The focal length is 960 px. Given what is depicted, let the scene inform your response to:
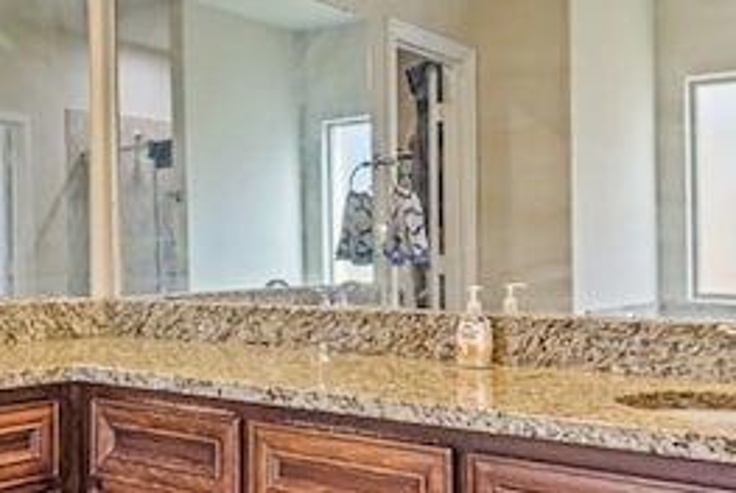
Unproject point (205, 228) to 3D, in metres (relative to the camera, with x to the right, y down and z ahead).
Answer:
(-0.45, -0.05, 2.61)

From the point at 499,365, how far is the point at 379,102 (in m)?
0.71

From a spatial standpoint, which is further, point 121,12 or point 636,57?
point 121,12

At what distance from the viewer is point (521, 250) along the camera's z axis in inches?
82.2

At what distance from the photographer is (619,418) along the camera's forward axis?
1.36m

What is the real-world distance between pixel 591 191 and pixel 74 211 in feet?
4.85

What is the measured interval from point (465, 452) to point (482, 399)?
112 mm

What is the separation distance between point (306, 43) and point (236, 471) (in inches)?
46.4

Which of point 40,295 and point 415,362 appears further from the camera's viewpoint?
point 40,295

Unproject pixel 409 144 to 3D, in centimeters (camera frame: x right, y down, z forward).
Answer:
(9, -24, 228)

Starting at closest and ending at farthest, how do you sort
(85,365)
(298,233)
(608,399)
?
(608,399) → (85,365) → (298,233)

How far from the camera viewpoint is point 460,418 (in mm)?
1445

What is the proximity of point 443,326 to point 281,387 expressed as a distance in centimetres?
60

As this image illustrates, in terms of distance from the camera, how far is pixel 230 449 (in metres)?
1.72

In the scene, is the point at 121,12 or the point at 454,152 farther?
the point at 121,12

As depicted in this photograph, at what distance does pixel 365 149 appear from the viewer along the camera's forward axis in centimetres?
235

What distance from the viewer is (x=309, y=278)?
7.90ft

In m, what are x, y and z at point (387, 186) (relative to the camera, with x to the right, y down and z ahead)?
(0.04, -0.14, 2.30)

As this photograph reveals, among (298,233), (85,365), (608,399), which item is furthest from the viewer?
(298,233)

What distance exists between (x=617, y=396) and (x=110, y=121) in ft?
5.77

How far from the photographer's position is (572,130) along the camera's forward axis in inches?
80.6

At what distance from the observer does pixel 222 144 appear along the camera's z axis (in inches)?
103

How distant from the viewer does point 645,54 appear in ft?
6.43
